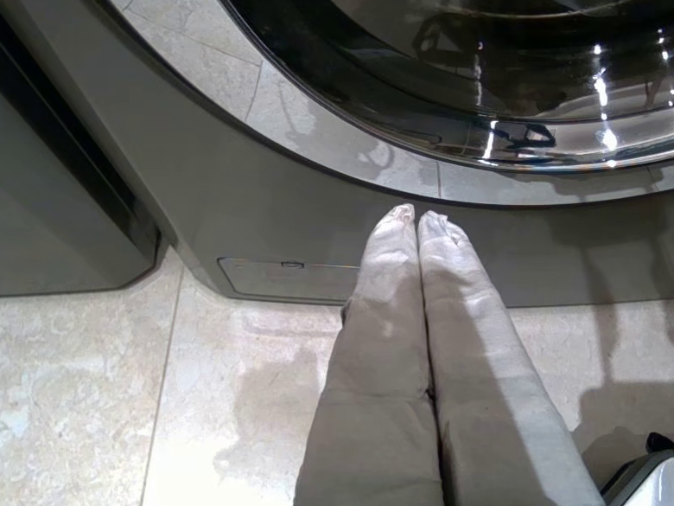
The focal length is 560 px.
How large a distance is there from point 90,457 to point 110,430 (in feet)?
0.12

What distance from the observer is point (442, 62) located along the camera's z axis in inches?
13.40

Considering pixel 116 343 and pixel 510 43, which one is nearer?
pixel 510 43

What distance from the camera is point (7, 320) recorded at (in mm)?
743

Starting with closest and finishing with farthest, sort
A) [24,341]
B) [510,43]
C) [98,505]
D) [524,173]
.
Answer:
[510,43] < [524,173] < [98,505] < [24,341]

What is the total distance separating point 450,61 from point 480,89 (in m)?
0.03

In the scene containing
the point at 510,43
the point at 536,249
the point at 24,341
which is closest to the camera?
the point at 510,43

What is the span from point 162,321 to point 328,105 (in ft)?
1.58

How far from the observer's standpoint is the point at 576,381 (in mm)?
676

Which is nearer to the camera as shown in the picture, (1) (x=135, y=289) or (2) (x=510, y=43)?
(2) (x=510, y=43)

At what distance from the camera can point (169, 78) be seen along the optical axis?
0.34 meters

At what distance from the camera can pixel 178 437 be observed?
2.223ft

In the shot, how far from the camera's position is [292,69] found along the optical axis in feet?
1.04

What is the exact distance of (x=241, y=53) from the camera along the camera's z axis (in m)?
0.31

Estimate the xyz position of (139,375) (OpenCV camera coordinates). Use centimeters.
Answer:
(-24.2, 15.1, 70.8)

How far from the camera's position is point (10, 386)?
71.2 cm

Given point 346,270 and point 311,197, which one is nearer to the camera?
point 311,197

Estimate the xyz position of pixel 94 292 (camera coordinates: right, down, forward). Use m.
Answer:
(-0.310, 0.051, 0.745)

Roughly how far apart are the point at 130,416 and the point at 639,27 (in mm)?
648

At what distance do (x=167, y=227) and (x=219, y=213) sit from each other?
3.61 inches

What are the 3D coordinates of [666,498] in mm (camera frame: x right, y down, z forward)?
(237, 176, 390)

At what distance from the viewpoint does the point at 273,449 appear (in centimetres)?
66.6

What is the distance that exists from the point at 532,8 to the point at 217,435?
56.7 centimetres
